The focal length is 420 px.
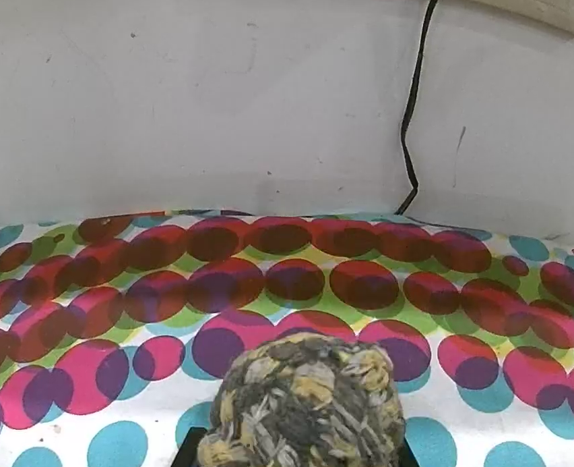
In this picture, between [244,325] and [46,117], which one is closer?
[244,325]

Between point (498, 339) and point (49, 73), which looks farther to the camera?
point (49, 73)

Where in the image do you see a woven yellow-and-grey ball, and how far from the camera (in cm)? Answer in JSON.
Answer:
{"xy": [301, 444], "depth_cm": 7.4}

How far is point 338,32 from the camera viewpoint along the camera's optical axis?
0.164 meters

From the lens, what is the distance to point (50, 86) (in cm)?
18.2

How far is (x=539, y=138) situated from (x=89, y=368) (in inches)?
9.16

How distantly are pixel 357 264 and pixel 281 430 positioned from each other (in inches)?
4.65

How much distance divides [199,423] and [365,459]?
7.2 centimetres

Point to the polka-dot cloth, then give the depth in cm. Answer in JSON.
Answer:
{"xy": [45, 372], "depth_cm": 14.2}

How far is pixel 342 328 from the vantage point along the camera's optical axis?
157mm

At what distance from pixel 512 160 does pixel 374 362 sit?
155 millimetres

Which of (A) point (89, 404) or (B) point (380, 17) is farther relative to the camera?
(B) point (380, 17)

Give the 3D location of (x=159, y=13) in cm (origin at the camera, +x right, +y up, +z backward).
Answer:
(-5.6, 10.2, -16.2)

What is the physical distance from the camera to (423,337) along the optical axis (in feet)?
0.501

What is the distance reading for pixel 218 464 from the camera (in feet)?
0.270

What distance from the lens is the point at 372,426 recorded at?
0.252 feet

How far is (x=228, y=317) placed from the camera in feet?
0.535

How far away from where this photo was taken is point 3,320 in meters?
0.165

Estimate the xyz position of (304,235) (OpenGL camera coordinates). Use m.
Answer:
(0.008, -0.001, -0.204)
